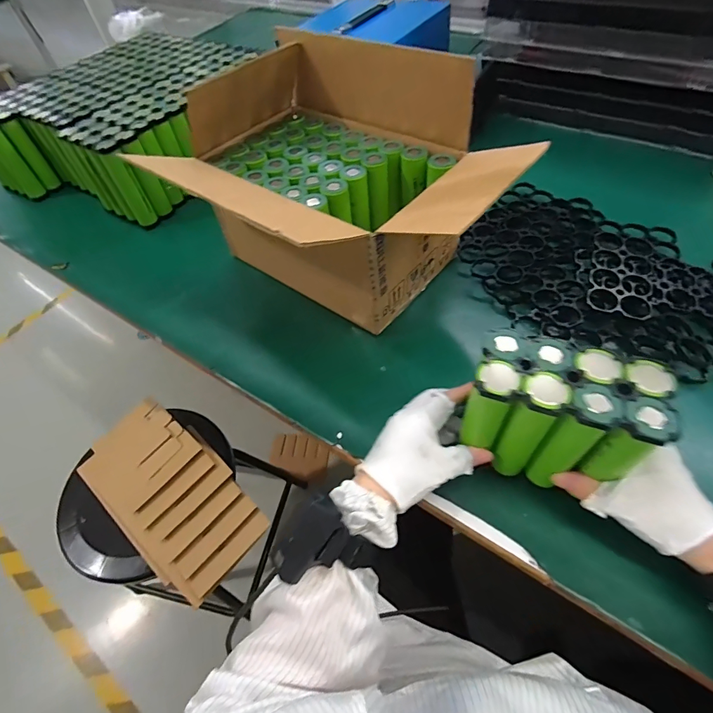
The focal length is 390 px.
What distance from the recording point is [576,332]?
0.476 meters

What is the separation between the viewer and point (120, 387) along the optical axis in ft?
4.663

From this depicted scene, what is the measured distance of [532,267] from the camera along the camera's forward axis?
1.727 ft

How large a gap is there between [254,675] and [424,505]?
0.636 ft

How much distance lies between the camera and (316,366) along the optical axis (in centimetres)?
54.4

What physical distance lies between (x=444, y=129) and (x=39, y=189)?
2.649 feet

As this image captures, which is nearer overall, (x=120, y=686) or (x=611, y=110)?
(x=611, y=110)

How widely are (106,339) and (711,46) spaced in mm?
2056

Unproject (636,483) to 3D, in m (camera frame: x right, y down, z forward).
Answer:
(0.226, 0.103, 0.316)

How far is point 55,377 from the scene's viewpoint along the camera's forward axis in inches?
61.96

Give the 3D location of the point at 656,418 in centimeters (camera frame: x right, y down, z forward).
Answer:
(20.8, 4.3, 27.1)

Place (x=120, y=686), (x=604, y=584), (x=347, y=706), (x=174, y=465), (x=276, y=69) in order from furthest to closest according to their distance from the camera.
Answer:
(x=120, y=686) > (x=174, y=465) > (x=276, y=69) > (x=604, y=584) > (x=347, y=706)

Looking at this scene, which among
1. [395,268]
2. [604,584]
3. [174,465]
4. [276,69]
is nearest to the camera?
[604,584]

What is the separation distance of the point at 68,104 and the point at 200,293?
44.6 cm

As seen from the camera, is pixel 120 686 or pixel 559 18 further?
pixel 120 686

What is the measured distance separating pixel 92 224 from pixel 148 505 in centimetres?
52.5

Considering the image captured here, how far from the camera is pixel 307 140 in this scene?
0.526 m

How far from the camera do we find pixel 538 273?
0.525 m

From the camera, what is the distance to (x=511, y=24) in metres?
0.735

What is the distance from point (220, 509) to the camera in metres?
0.646

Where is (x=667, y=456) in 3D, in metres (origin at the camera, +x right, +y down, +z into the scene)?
(0.253, 0.081, 0.319)

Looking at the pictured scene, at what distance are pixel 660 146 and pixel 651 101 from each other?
0.076 m

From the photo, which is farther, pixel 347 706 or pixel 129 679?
pixel 129 679
